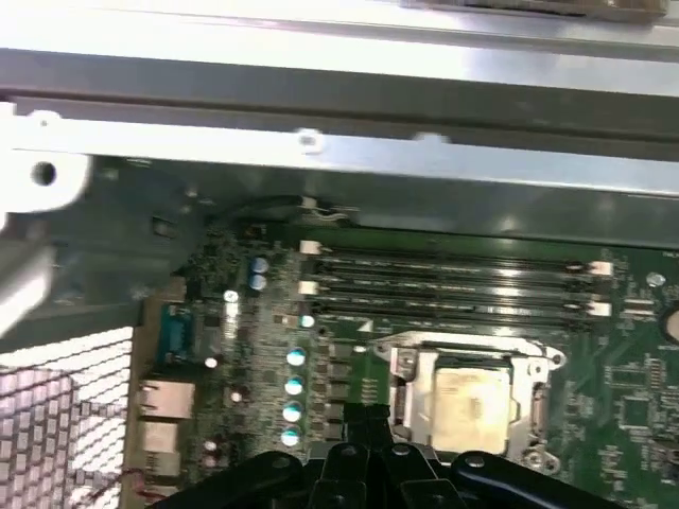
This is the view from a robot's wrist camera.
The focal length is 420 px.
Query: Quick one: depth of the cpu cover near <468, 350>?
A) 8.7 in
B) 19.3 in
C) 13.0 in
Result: A
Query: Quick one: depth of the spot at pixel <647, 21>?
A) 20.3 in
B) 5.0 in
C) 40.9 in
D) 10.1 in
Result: D
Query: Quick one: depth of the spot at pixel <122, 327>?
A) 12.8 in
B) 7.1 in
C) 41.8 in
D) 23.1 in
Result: B
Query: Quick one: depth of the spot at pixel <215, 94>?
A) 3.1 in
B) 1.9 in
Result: A
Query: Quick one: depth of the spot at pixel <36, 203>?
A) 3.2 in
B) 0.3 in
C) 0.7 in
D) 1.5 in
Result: A
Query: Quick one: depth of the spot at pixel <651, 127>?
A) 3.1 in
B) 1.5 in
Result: A
